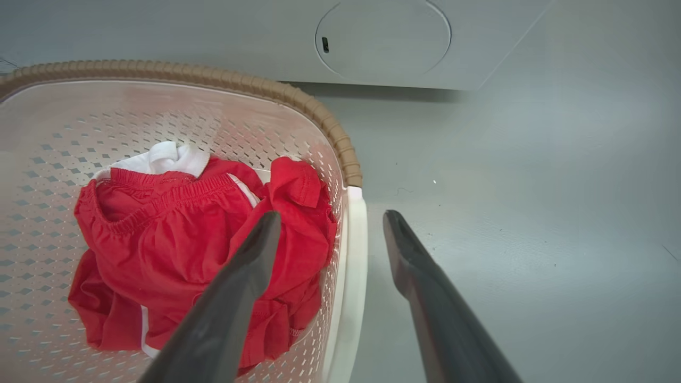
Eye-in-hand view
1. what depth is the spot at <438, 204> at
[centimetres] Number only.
27.4
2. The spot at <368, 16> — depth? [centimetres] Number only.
18.8
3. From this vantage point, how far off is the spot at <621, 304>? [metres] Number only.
0.245
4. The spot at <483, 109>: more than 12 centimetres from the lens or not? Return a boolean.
True
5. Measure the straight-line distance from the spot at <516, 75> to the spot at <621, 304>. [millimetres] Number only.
258
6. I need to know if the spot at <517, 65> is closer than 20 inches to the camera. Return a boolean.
True
